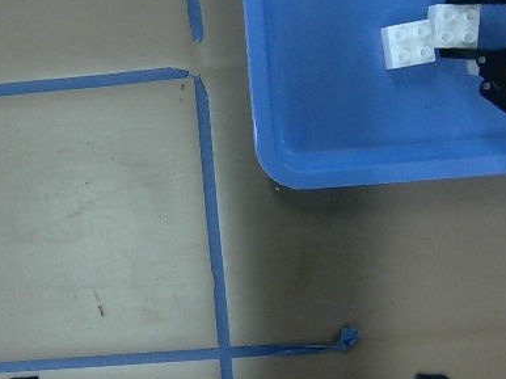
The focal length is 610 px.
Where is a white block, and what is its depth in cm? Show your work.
Location: (408, 42)
Opposite edges: (383, 48), (432, 40)
Apparent size = √((432 - 383)² + (48 - 40)²) = 50 px
Real size ≈ 3.6 cm
Distance = focal length · real size / apparent size = 610 · 3.6 / 50 = 43.9 cm
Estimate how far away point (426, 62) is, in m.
0.458
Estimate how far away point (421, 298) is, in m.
0.501
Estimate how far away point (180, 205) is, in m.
0.505
